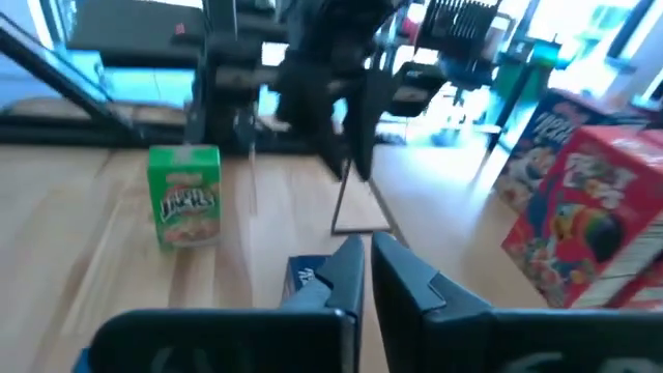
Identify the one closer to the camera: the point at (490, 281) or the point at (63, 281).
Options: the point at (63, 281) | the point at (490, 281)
the point at (490, 281)
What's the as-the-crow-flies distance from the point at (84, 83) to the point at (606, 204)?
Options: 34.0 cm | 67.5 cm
67.5 cm
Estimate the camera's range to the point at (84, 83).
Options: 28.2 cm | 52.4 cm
52.4 cm
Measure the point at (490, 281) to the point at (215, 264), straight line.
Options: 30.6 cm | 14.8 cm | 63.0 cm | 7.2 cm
30.6 cm
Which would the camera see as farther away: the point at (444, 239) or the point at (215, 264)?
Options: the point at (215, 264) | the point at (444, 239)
the point at (215, 264)
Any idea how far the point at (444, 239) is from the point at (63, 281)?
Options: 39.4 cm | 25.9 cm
39.4 cm
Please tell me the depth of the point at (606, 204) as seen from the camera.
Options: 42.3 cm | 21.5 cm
21.5 cm
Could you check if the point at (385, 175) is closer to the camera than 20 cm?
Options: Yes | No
No
